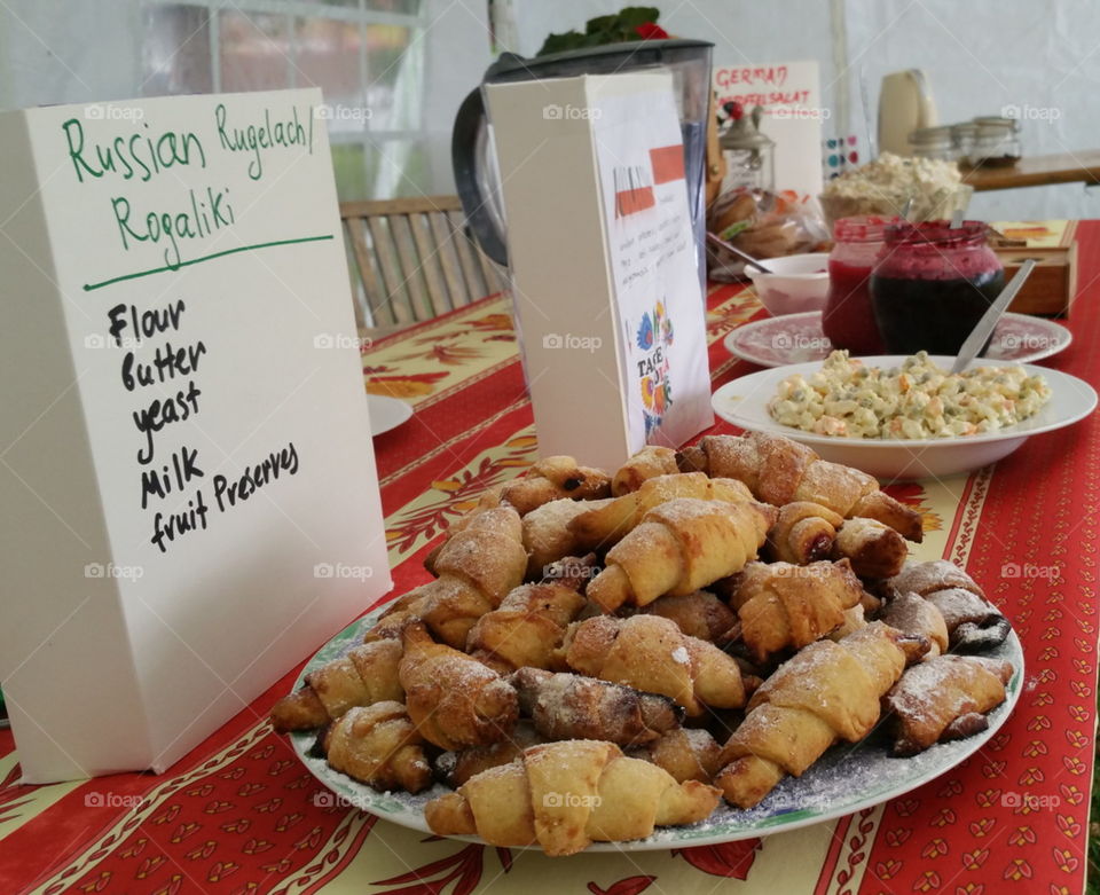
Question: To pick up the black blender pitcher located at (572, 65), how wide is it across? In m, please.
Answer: 0.194 meters

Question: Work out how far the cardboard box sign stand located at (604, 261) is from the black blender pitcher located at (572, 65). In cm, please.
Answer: 21.0 centimeters

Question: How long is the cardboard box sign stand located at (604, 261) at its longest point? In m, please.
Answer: 0.235 meters

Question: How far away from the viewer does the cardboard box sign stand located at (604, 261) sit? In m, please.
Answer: 1.020 meters

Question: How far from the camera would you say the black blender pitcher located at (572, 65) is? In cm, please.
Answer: 116.4 centimeters

